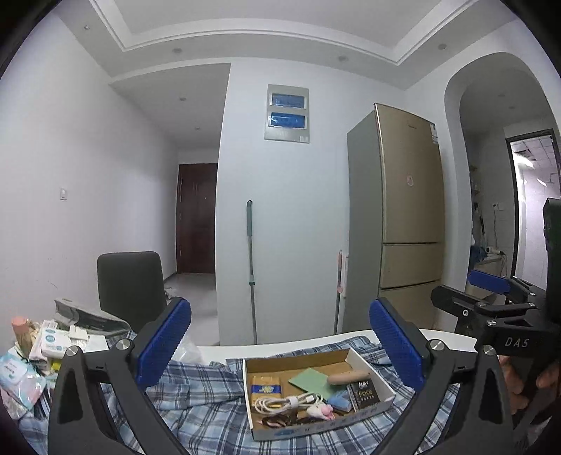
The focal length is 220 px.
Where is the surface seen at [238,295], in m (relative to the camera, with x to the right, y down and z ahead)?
(-0.291, 0.411, 1.449)

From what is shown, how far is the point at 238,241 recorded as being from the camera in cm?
143.7

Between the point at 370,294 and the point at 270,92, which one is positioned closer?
the point at 370,294

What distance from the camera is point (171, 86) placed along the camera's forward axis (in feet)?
5.269

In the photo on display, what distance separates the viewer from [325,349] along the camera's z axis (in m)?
0.488

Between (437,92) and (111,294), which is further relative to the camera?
(437,92)

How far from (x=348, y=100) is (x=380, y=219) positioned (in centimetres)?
113.1

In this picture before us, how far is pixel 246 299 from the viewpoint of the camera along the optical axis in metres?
1.459

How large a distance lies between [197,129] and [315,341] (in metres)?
3.341

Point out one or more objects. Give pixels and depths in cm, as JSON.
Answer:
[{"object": "white table", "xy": [280, 347], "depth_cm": 50.7}, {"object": "plaid shirt", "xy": [196, 412], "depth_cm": 24.4}]

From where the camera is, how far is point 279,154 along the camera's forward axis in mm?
1445

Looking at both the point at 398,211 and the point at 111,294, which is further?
the point at 398,211

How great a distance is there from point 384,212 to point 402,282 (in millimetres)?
419

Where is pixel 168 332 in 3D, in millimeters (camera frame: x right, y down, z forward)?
(-51, 44, 82)

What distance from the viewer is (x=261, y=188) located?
1.443 metres

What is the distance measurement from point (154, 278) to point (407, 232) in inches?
53.48

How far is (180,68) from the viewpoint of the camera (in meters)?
1.329

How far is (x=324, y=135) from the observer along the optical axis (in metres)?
1.474
